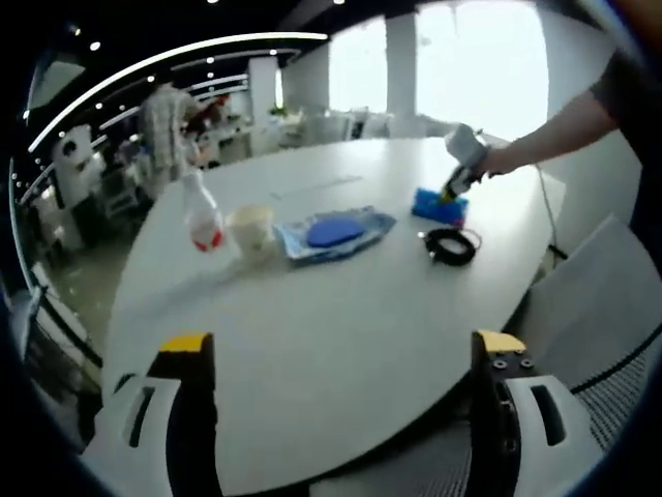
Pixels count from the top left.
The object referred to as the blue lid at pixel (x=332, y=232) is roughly 10.5 centimeters long.
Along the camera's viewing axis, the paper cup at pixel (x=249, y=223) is 30.2 centimeters out.
